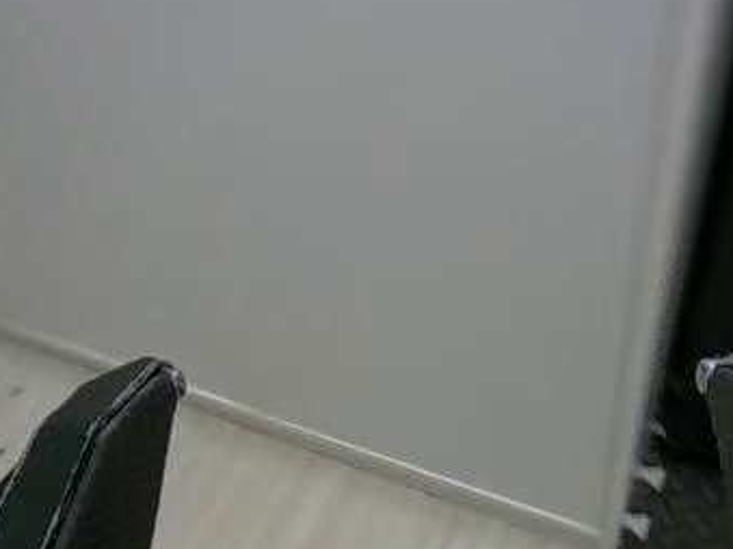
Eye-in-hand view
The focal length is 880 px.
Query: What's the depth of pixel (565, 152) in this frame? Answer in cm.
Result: approximately 47.9 cm
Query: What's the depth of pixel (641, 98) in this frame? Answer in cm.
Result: approximately 43.4 cm
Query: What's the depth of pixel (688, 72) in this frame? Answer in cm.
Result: approximately 41.2 cm
